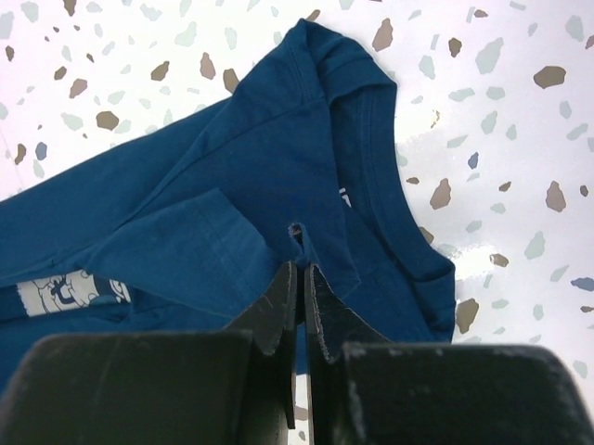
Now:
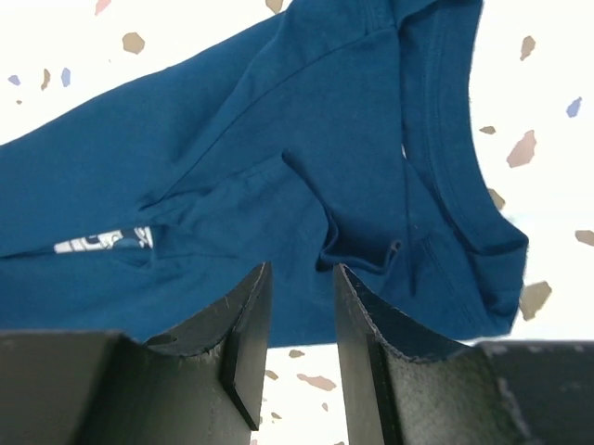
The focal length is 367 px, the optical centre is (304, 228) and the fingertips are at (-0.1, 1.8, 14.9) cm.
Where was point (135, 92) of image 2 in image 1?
[106, 159]
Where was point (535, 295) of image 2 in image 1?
[466, 311]
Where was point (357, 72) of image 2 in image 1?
[296, 133]
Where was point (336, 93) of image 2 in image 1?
[278, 148]
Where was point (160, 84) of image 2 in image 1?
[129, 151]
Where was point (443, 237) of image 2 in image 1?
[387, 270]
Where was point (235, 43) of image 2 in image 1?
[198, 116]
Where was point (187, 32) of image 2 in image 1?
[156, 109]
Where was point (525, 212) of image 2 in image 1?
[450, 243]
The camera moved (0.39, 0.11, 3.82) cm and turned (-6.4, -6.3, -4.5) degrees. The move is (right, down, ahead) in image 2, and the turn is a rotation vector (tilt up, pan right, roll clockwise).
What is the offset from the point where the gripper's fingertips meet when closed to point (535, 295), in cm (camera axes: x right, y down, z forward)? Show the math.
In image 1: (466, 311)
Lens distortion: small
Corrected for the turn = (466, 311) rotated by (6.4, 6.3, 4.5) degrees = (507, 287)
Shift in x = 507 - 535 = -28 px
Pixels from centre = 507 - 304 = 203 px
Depth = (focal length * move right - pixels from centre * move ahead) / shift = (367 * 0.39 - 203 * 3.82) / (-28) = (143.13 - 775.46) / (-28) = -632.33 / (-28) = 22.6 cm
Right of the camera ~ 14.4 cm
Down from the camera ~ 4.2 cm
Offset = (right, down, depth) - fingertips = (14.4, 4.2, 22.6) - (-0.1, 1.8, 14.9) = (14.5, 2.4, 7.7) cm
Between the fingers? no
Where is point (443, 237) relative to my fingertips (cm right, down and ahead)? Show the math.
In image 1: (387, 270)
Lens distortion: small, but there's too little parallax to triangulate reliably
Depth ~ 22.0 cm
Right of the camera = (x - centre x) * depth / focal length = (443 - 304) * 22.0 / 367 = 8.3 cm
Down from the camera = (y - centre y) * depth / focal length = (237 - 228) * 22.0 / 367 = 0.5 cm
Offset = (right, down, depth) - fingertips = (8.3, 0.5, 22.0) - (-0.1, 1.8, 14.9) = (8.4, -1.3, 7.1) cm
Between the fingers? no
